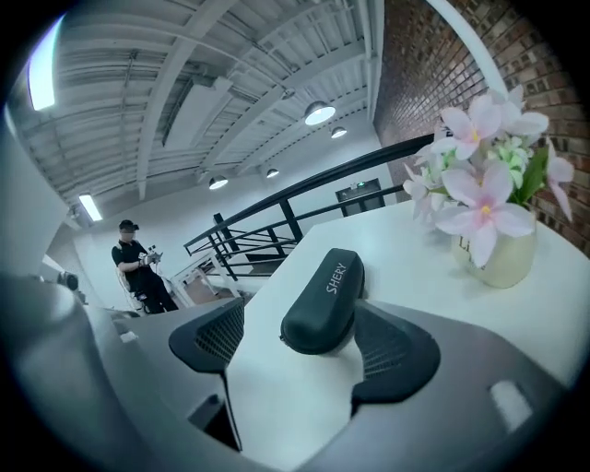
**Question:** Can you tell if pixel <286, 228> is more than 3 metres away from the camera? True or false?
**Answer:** True.

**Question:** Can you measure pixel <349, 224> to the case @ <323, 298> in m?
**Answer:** About 0.36 metres.

